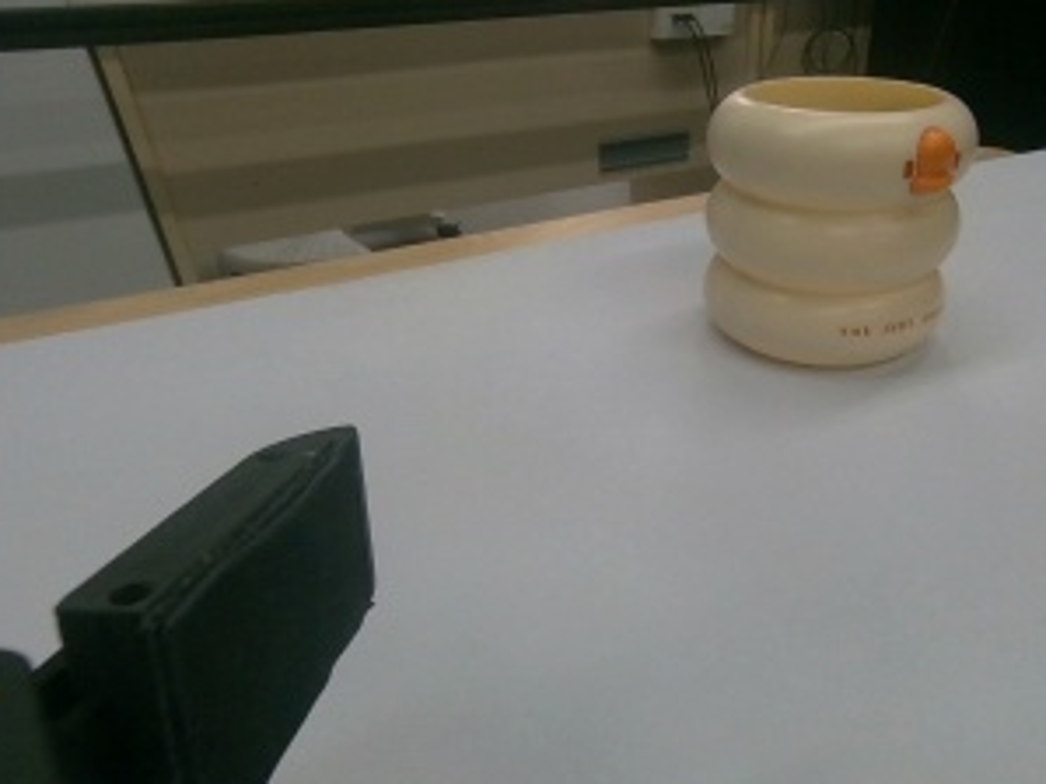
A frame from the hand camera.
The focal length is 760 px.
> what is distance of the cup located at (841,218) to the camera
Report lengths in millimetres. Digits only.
277
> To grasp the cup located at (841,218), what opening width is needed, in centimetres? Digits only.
9.6
